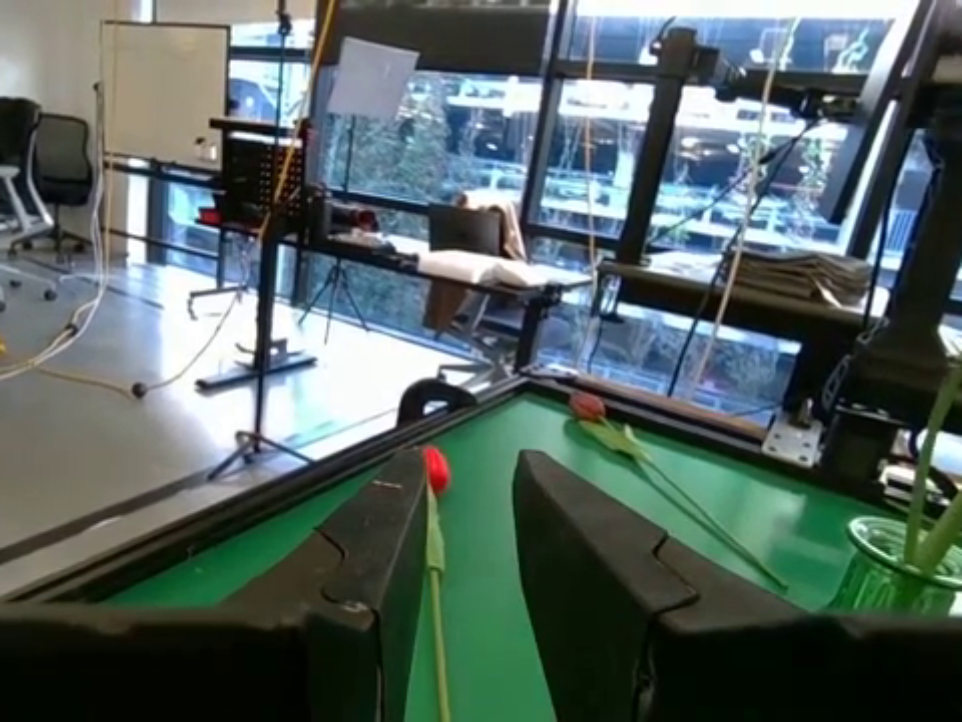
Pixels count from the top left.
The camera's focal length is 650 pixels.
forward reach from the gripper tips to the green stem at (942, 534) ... 134 mm
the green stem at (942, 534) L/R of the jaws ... right
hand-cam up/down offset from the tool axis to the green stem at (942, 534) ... 103 mm down
